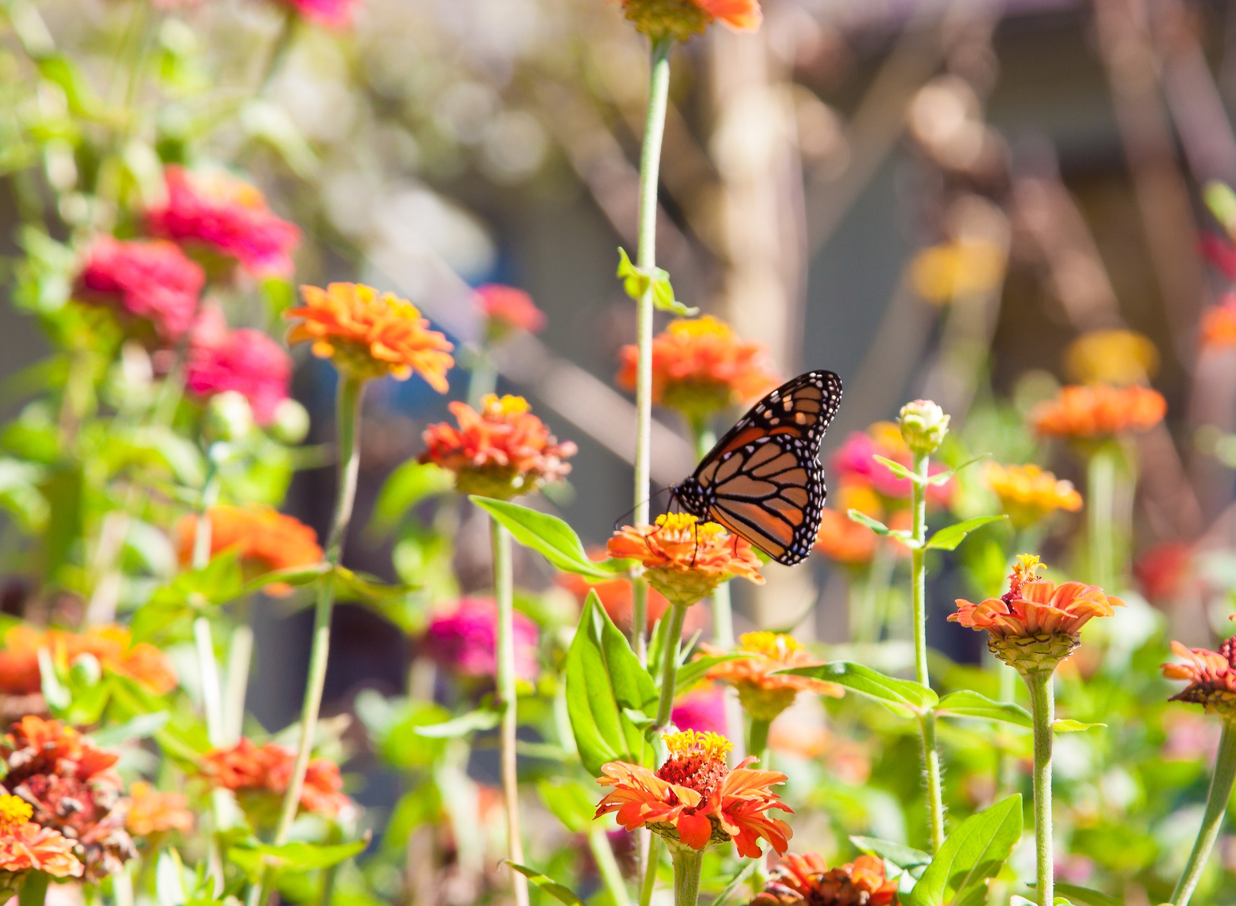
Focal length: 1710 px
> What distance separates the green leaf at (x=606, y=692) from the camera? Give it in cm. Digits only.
43
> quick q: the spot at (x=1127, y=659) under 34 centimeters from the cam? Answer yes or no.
no
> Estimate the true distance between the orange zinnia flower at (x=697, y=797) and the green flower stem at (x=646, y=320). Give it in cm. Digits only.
14
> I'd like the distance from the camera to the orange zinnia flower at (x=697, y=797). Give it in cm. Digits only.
39
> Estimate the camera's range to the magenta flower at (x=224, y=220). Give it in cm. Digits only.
69
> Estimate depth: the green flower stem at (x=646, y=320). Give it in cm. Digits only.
46
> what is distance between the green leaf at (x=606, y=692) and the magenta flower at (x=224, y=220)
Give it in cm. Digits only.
34
